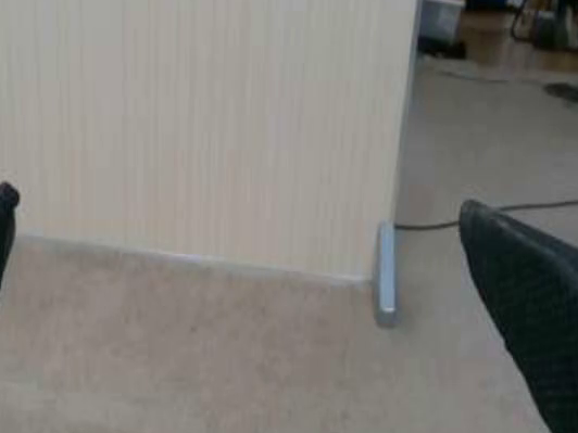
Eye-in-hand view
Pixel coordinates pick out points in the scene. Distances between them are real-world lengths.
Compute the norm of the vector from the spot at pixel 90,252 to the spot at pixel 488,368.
Around 78.0 cm.
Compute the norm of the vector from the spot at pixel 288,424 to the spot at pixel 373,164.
Around 45.6 cm.
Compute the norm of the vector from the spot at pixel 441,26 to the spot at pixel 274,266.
Around 277.3 cm.
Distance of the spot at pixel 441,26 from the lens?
Around 353.7 cm.
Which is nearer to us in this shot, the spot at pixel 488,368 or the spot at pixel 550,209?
The spot at pixel 488,368.
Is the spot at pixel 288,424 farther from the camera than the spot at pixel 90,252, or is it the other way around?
The spot at pixel 90,252.
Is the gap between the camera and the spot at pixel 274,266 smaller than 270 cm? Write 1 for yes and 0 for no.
1
